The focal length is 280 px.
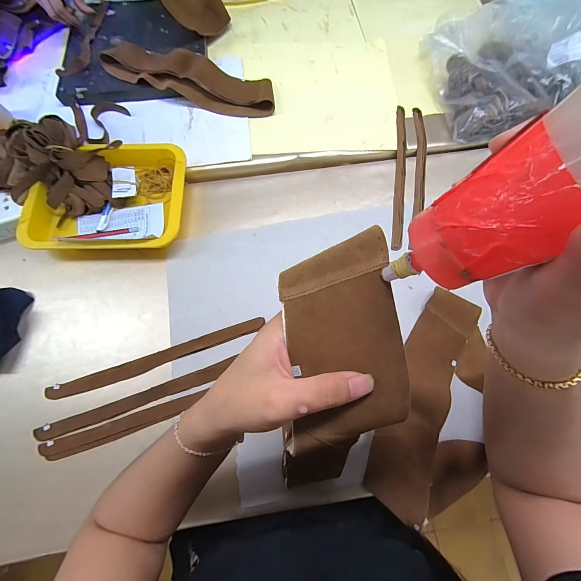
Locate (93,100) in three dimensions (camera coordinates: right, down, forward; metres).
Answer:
(-0.392, -0.377, 0.560)

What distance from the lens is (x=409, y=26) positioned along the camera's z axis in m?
0.65

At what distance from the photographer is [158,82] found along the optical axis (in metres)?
0.55

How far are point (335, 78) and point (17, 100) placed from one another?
665 mm

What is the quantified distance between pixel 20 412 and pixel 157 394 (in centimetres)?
18.9

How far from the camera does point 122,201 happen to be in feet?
1.64

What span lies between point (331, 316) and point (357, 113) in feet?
1.81

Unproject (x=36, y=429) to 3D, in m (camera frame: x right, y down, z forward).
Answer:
(-0.346, 0.190, 0.384)

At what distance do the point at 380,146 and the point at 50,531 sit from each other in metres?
0.77

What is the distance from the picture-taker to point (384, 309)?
0.18 meters

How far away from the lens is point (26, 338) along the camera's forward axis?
0.43 metres

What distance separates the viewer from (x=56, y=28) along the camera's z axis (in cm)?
62.5

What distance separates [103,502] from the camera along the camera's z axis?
264 mm

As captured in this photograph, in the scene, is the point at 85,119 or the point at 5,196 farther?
the point at 85,119

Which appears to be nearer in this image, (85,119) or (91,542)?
(91,542)

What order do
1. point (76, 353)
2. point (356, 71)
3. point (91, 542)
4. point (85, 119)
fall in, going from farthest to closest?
point (356, 71) > point (85, 119) > point (76, 353) > point (91, 542)

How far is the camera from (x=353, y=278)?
18.2 centimetres

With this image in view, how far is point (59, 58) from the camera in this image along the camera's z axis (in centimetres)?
58.6

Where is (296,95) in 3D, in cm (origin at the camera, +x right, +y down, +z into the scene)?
(1.2, -40.5, 58.6)

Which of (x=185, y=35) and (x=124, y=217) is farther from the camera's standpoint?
(x=185, y=35)

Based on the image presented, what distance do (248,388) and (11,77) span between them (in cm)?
87.5

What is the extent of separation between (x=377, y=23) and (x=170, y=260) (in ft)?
2.40

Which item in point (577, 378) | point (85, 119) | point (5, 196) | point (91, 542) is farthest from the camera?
point (85, 119)
